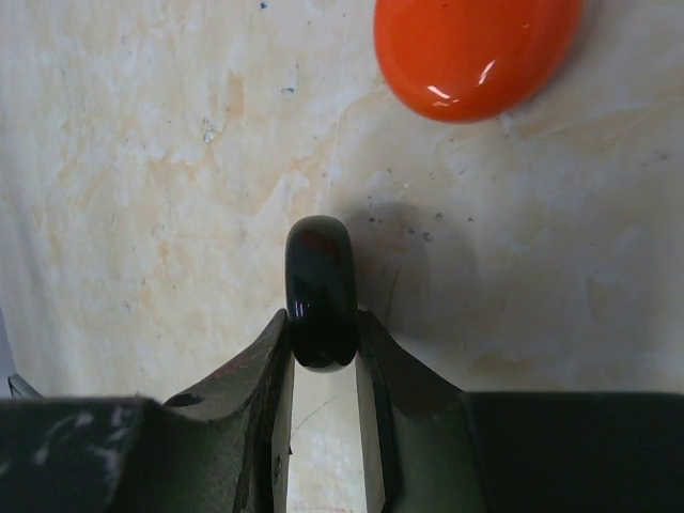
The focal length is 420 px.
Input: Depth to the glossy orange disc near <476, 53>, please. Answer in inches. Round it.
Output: Estimated at 4 inches.
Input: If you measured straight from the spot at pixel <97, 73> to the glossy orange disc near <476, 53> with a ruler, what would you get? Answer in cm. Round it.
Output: The distance is about 26 centimetres.
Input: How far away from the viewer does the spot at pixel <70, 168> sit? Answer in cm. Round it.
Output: I'd say 33 centimetres.
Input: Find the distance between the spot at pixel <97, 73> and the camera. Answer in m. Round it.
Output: Roughly 0.26 metres.
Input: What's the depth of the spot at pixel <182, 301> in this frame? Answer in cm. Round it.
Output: It's roughly 24 centimetres from the lens.
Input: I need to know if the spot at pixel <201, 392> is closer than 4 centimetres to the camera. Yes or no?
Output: no
